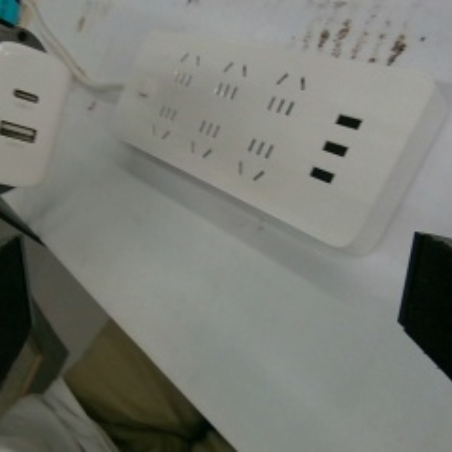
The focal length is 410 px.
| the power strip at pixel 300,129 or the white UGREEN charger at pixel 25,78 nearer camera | The white UGREEN charger. |
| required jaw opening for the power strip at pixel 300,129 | 83 millimeters. |
